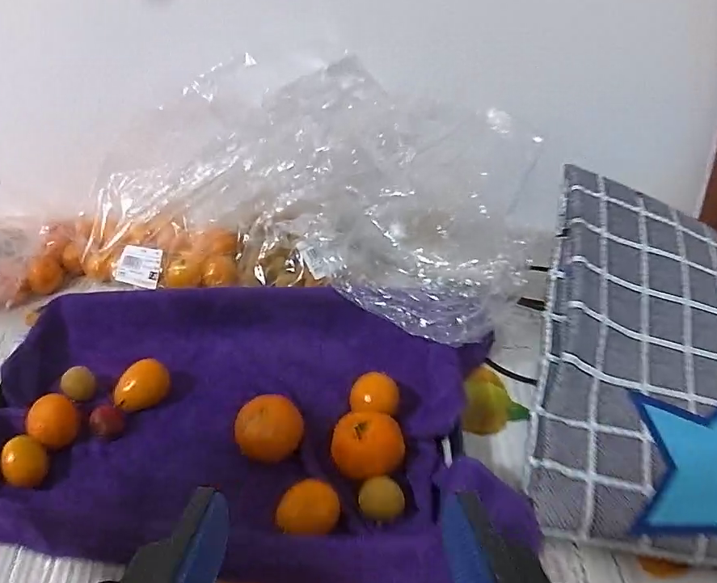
How much greater is the camera distance to pixel <155, 264> than to pixel <335, 373>?
A) 0.38 meters B) 0.08 meters C) 0.18 meters
B
How much greater is the camera distance to pixel <294, 103> than to pixel <96, 351>?
A) 0.11 meters B) 0.16 meters C) 0.08 meters
C
How much greater is the camera distance to pixel <365, 200> than to pixel <390, 426>?
A) 0.13 meters B) 0.22 meters C) 0.08 meters
A
What is the distance between the camera and pixel <279, 289>?
A) 0.11 meters B) 0.38 meters C) 0.20 meters D) 0.06 meters
B
